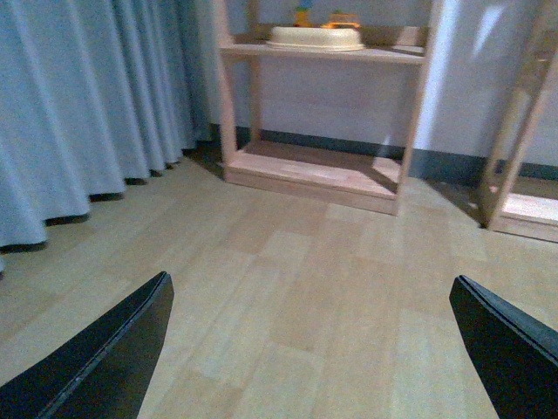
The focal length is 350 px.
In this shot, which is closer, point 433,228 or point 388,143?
point 433,228

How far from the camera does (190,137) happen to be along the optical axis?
1.477 m

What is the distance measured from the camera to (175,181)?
1.301 m

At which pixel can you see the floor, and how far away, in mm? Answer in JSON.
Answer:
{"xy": [305, 262], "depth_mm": 903}

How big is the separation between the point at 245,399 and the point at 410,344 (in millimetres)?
340

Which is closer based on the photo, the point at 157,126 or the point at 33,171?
the point at 33,171

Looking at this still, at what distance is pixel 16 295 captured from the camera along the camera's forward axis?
0.778 m

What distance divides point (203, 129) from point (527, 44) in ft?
3.950

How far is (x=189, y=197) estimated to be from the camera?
118.9cm

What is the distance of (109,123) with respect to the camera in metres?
1.107

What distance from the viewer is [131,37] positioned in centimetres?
106.8

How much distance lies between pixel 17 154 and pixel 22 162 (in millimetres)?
25

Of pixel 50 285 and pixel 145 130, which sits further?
pixel 145 130

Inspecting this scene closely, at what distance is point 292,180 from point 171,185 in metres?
0.444

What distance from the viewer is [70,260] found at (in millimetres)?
885

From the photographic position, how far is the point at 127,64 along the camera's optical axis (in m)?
1.100

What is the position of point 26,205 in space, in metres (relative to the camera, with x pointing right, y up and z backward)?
(-0.626, 0.022, -0.856)

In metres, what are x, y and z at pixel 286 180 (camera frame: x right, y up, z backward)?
(0.026, 0.117, -1.198)
